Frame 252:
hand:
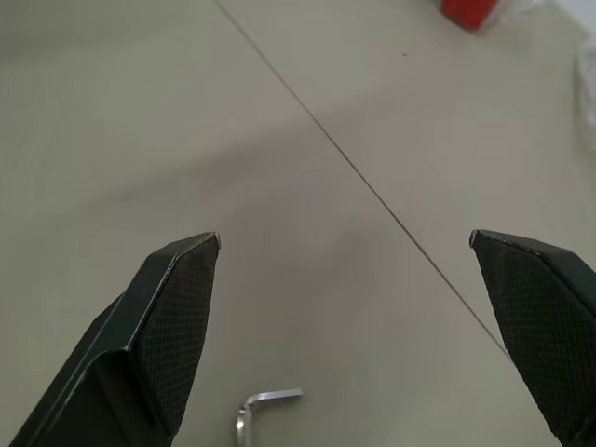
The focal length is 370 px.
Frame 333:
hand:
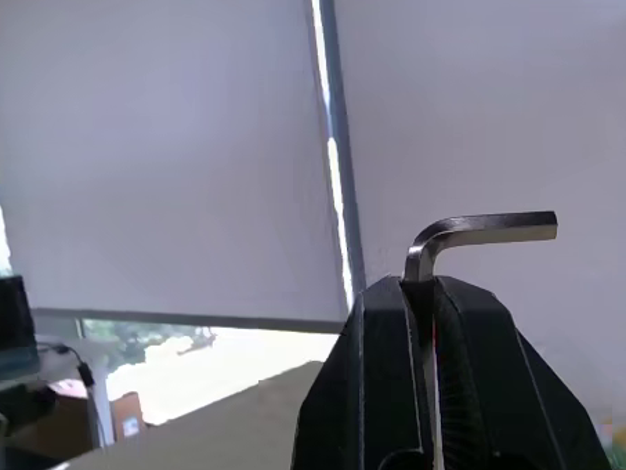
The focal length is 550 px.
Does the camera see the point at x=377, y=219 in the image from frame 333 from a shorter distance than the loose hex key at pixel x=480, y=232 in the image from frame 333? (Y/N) N.
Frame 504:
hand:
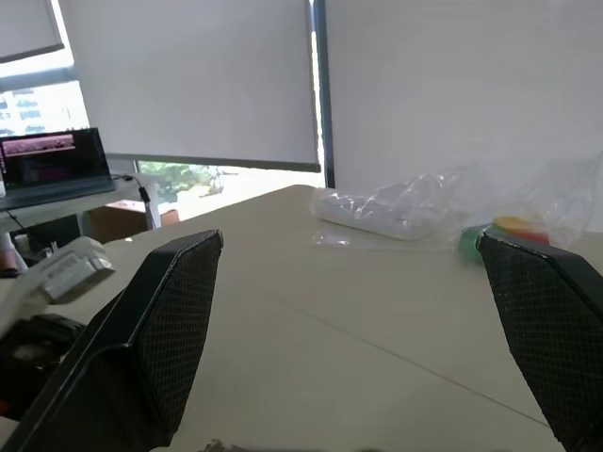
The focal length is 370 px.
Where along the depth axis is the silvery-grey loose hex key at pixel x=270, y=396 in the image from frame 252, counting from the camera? 14.6 centimetres.
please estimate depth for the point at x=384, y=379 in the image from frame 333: 6.5 centimetres.
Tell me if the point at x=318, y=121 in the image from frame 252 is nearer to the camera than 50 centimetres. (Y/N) Y.
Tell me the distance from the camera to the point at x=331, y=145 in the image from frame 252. 24.7 centimetres.
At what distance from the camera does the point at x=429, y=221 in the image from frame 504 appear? 52.2 centimetres.
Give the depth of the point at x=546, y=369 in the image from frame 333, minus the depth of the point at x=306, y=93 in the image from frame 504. -81.0 centimetres.
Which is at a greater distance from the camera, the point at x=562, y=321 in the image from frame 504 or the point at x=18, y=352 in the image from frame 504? The point at x=18, y=352 in the image from frame 504.
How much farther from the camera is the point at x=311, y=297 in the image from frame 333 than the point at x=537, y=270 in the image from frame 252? 87.0 centimetres.
